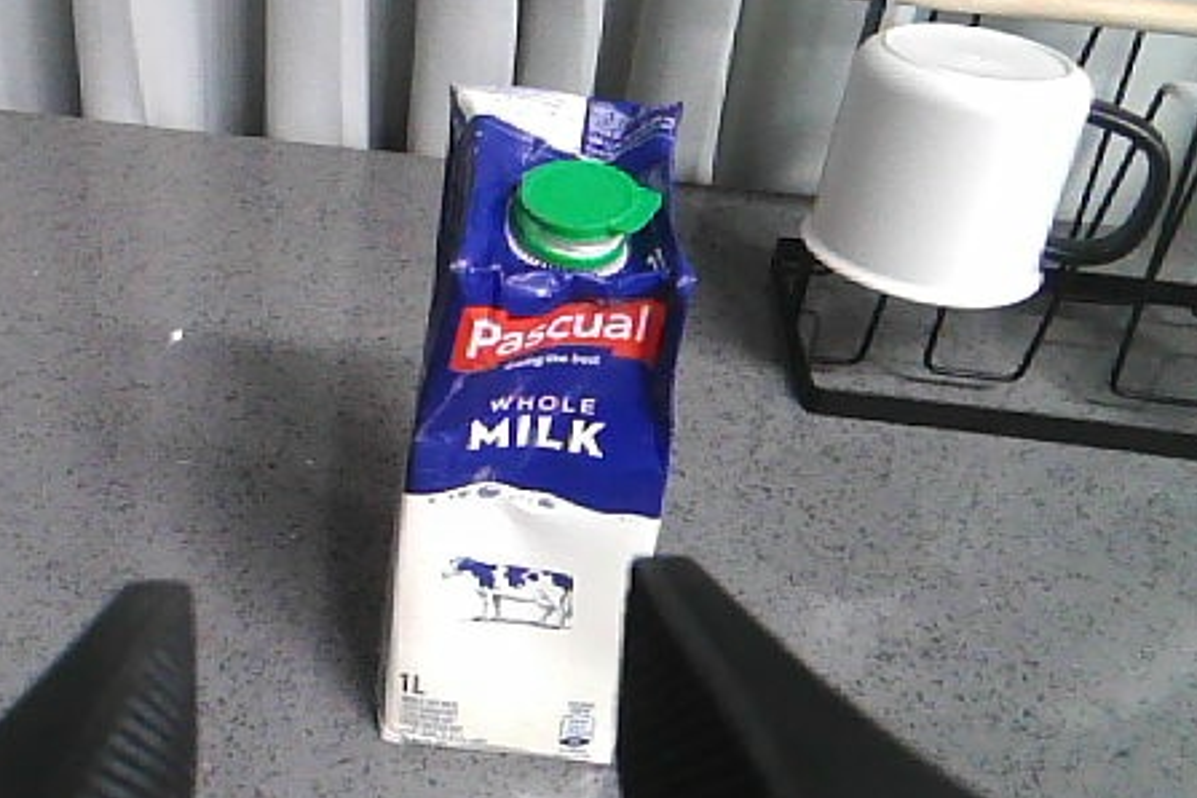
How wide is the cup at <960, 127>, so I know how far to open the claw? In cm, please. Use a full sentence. The real-world width of the cup at <960, 127> is close to 12.6 cm.
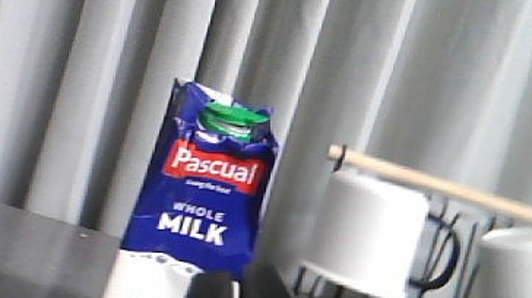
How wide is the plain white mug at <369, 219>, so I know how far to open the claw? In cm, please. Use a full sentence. The real-world width of the plain white mug at <369, 219> is close to 8.5 cm.
